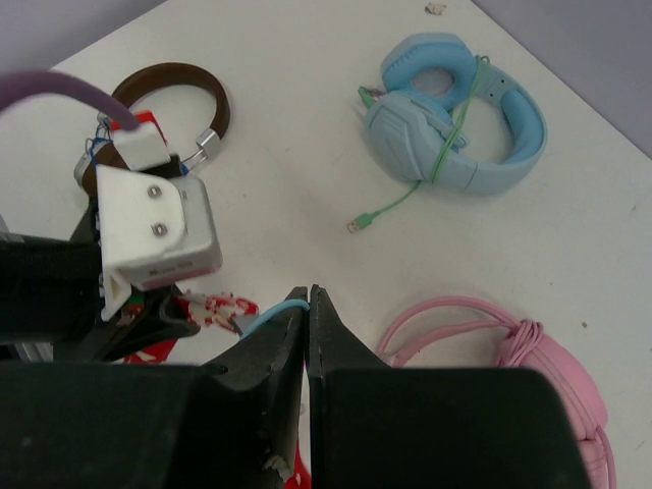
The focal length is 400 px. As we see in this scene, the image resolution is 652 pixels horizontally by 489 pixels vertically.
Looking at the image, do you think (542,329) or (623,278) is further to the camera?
(623,278)

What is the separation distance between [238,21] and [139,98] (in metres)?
0.184

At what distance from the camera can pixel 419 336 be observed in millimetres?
442

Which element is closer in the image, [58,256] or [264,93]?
[58,256]

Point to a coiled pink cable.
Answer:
(458, 326)

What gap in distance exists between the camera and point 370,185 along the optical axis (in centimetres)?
49.9

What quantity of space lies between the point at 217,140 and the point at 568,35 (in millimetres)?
455

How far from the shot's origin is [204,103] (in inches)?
21.26

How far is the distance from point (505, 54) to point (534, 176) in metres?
0.187

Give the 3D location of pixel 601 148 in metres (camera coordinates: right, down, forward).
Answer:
(0.350, -0.130, 0.502)

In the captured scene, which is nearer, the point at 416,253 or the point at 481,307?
the point at 481,307

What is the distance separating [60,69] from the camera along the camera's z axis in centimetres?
56.6

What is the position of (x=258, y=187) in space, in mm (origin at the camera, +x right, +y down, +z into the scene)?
(-86, -79, 504)

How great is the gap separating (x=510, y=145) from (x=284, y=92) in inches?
11.96

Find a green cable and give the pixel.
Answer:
(408,194)

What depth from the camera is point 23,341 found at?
0.199 metres

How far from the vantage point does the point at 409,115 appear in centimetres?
42.5

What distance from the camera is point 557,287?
1.495 ft

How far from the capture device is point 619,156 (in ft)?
1.633
